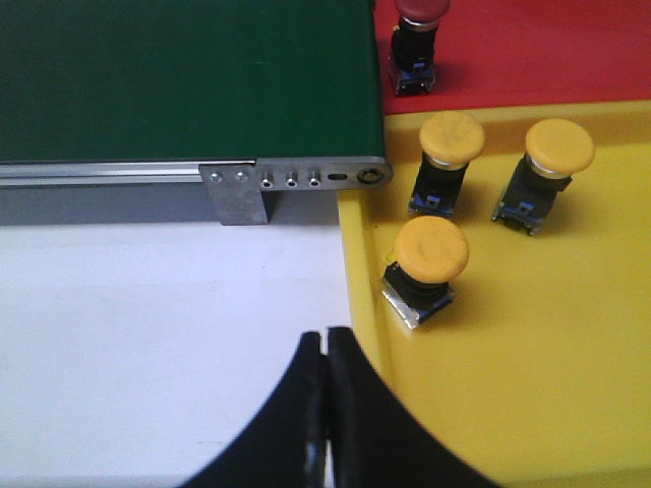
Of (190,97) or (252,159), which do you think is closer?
(252,159)

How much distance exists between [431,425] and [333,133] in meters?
0.178

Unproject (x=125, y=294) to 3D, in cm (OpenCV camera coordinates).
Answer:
(-12.8, 4.1, 32.9)

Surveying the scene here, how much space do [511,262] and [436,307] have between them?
7.2 centimetres

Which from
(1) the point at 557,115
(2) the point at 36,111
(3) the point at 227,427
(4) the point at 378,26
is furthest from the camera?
(4) the point at 378,26

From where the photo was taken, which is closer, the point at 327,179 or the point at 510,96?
the point at 327,179

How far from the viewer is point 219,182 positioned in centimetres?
30.7

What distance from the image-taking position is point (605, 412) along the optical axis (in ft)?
0.936

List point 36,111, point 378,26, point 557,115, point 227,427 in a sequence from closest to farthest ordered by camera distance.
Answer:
point 227,427
point 36,111
point 557,115
point 378,26

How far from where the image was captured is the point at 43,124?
30.8 centimetres

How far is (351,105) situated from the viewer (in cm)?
31.3

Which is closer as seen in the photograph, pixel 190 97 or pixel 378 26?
pixel 190 97

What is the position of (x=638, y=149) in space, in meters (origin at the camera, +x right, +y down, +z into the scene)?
(0.236, -0.061, 0.377)

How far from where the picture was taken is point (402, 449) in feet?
0.222

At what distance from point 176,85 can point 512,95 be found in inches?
9.35

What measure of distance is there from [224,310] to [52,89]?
17.8cm

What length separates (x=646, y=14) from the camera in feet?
1.469

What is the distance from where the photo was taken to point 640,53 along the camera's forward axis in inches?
16.66

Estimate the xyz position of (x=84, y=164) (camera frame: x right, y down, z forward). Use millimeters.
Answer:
(-139, -40, 295)

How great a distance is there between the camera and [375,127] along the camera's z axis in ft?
0.998

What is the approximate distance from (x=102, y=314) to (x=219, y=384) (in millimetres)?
91

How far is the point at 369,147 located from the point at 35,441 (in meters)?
0.255

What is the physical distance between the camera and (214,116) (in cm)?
31.0
